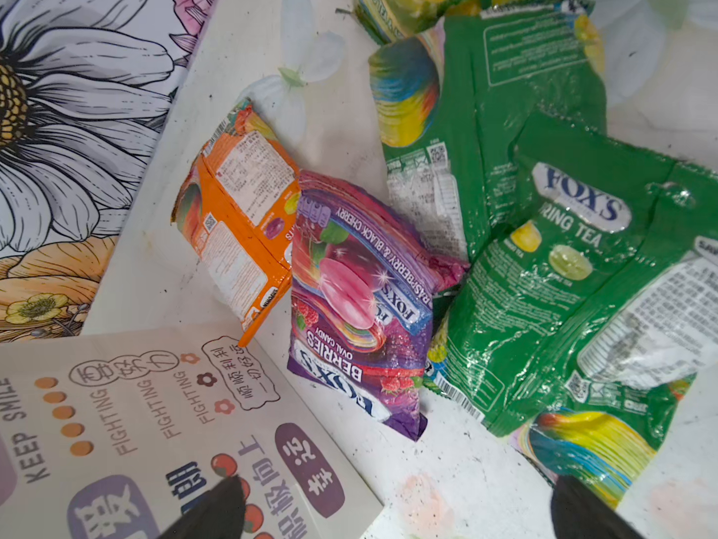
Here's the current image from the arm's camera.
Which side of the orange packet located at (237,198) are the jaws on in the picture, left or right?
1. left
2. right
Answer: 2
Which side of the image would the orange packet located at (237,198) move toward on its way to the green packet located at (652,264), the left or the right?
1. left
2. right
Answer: 2
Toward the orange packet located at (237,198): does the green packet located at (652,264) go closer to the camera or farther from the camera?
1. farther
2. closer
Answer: 1
